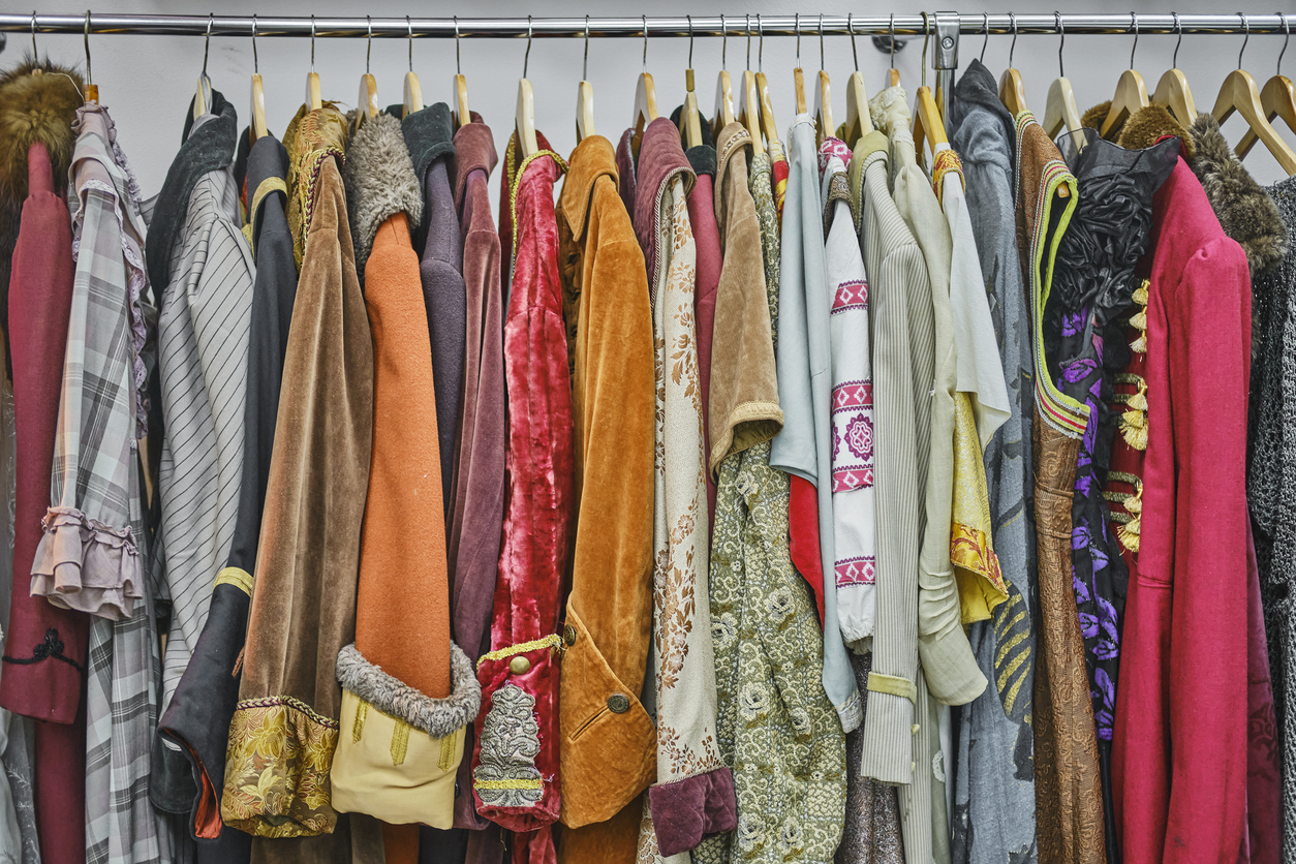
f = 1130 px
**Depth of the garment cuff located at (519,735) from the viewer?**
0.986 m.

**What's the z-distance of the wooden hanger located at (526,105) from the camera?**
1.150 m.

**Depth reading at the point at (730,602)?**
1.028 m.

